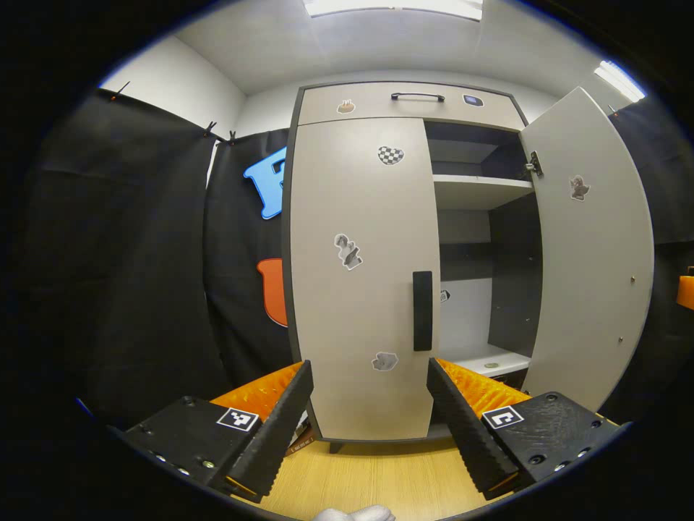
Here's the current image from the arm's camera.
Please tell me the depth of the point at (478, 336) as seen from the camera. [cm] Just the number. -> 58.8
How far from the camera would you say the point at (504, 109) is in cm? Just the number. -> 32.3
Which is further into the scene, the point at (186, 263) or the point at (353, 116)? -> point at (186, 263)
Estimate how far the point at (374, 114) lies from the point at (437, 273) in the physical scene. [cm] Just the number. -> 35.4
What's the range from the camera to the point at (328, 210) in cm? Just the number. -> 36.0
